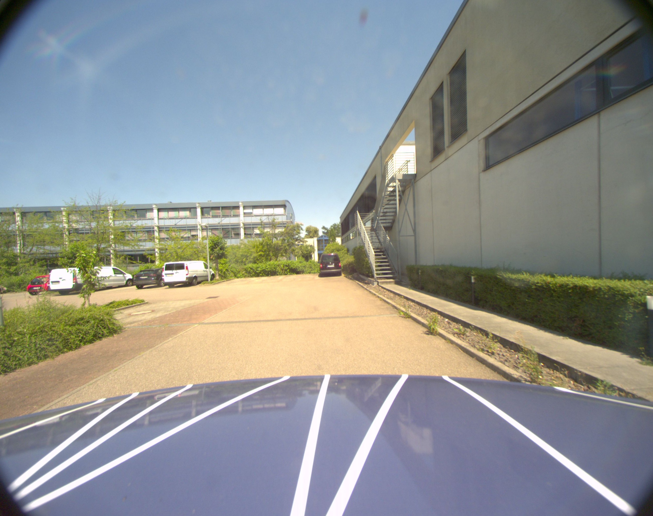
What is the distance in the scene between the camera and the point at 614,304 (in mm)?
2881

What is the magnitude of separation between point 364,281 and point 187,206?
3037 cm

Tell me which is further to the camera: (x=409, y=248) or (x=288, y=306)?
(x=409, y=248)

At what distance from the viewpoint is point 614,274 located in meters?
3.81

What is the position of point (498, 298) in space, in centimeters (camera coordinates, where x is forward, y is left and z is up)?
(471, -351, -78)

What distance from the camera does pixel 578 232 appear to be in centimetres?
429

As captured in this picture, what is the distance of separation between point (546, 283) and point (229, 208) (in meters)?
36.9

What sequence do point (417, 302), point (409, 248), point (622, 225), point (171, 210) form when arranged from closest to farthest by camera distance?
point (622, 225), point (417, 302), point (409, 248), point (171, 210)

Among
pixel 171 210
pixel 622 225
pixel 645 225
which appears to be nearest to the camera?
pixel 645 225

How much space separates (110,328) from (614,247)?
9.90m

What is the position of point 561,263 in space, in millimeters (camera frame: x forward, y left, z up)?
(4624, -4709, -52)

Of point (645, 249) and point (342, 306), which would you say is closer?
point (645, 249)

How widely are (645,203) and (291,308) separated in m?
8.07

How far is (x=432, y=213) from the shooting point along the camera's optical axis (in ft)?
31.8

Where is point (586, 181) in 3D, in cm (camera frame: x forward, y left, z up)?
(412, -466, 142)

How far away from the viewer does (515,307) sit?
4339 mm

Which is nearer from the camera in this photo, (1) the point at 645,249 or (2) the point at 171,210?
(1) the point at 645,249

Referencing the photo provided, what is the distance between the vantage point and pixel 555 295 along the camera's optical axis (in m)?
3.62

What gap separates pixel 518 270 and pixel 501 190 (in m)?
2.11

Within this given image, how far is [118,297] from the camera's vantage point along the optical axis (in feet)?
46.7

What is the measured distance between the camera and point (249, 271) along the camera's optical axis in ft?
71.5

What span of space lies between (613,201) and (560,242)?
1057mm

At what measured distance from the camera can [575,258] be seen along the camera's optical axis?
438cm
